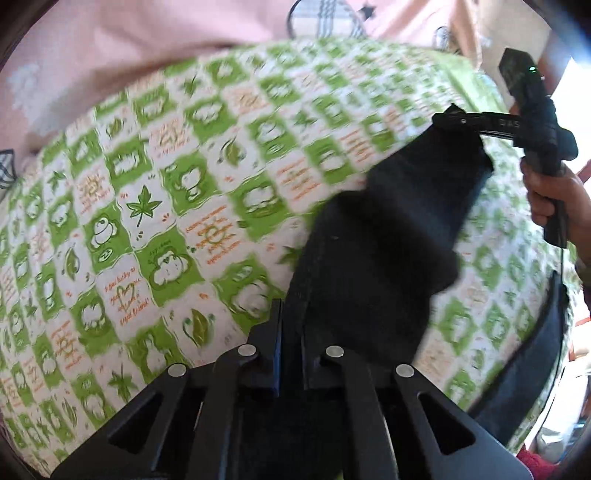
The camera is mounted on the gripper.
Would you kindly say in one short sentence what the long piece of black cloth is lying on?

The black cloth is lying on a green and white patterned sheet.

distance the surface at [148, 119] and the black pants at [388, 258]

9.0 in.

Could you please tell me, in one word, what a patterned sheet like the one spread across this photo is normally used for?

Bedding

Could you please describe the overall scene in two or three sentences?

A black gripper reaches in from the bottom of the view towards a dark piece of cloth on a green and white checked sheet with small cartoon figures and leaves. A hand on the right holds a black handheld device, and pink fabric is visible along the top.

How far does the camera sit from the black pants at [388, 258]?

5.9 in.

